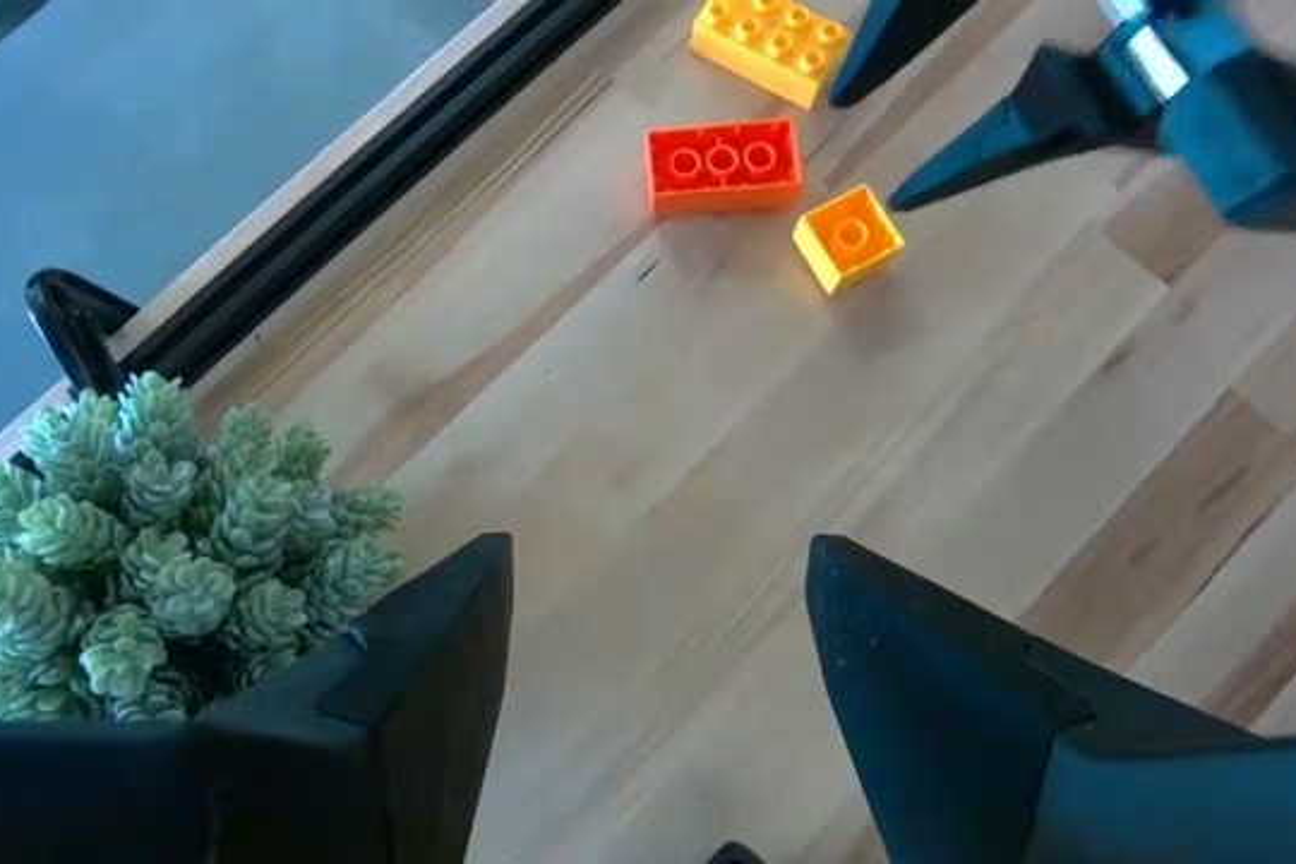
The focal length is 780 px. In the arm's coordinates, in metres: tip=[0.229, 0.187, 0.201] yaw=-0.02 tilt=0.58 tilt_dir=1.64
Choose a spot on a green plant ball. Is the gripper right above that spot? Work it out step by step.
Green plant ball: at (121, 553)
Spot straight below the gripper: (662, 606)
Offset right in the image: about -0.147 m
Offset up in the image: about 0.011 m
Image right, in the arm's axes = (cos(yaw), sin(yaw)) = (cos(-0.02), sin(-0.02)) = (1.000, -0.020)
Image up, in the arm's axes = (-sin(yaw), cos(yaw)) = (0.020, 1.000)
Move = offset right * image right + offset up * image up = -0.147 * (1.000, -0.020) + 0.011 * (0.020, 1.000) = (-0.147, 0.014) m
New position = tip + move = (0.229, 0.187) + (-0.147, 0.014) = (0.082, 0.201) m
Distance to move = sqrt((-0.147)^2 + 0.014^2) = 0.148 m
Lined up (within 0.02 m)? 0.148 >= 0.02, so no
